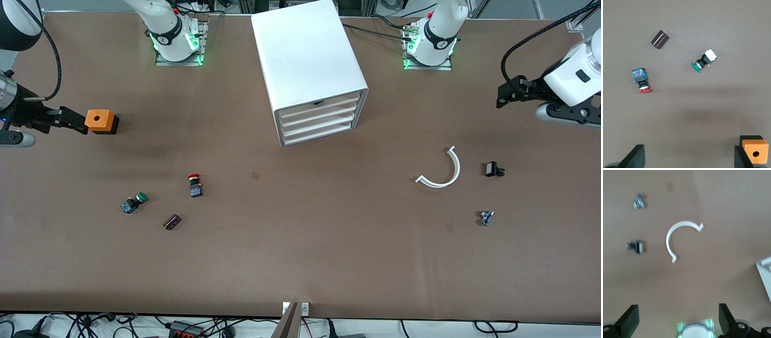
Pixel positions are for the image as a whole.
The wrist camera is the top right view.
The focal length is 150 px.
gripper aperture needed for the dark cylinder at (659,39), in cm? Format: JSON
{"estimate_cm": 3.2}
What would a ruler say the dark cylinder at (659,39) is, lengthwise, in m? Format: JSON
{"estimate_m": 0.054}
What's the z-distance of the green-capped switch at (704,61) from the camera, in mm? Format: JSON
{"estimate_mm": 480}
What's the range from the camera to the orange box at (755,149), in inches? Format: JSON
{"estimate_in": 19.5}
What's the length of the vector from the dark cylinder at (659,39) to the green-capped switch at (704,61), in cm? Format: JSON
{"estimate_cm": 15.0}
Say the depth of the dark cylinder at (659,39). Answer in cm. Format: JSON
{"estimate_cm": 46.4}
